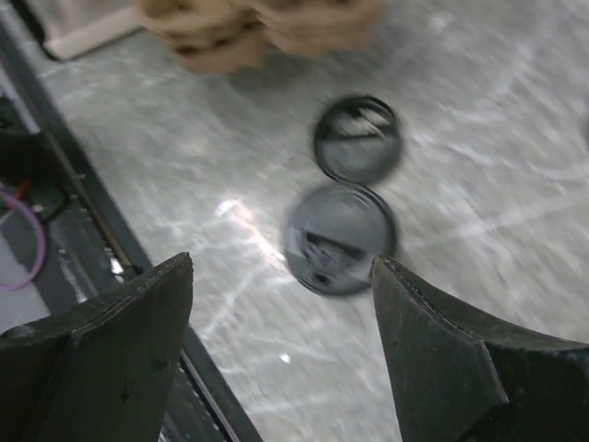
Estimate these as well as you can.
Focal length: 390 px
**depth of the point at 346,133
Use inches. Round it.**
16 in.

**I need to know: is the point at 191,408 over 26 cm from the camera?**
yes

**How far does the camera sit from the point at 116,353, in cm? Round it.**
Somewhere near 9 cm.

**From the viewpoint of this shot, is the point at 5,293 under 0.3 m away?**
no

